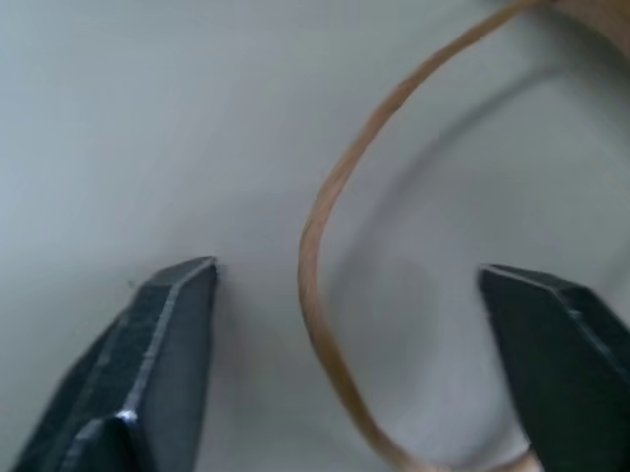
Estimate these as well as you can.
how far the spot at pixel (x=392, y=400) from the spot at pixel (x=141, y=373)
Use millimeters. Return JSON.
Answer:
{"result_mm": 55}
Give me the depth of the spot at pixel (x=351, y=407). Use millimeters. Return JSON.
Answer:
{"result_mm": 99}
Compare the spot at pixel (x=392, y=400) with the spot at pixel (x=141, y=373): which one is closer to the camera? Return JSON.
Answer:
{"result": "spot at pixel (x=141, y=373)"}
